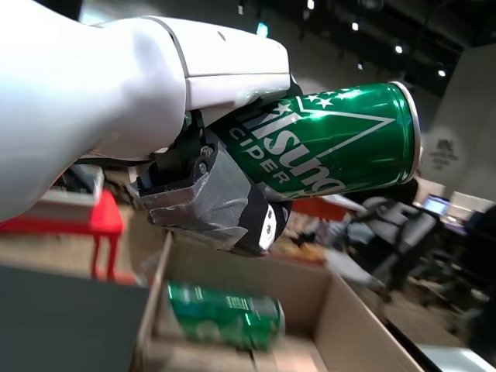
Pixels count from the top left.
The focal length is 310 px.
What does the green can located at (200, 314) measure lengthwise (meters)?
Best guess, 0.133 meters.
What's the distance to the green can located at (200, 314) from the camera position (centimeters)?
It's about 31.8 centimeters away.
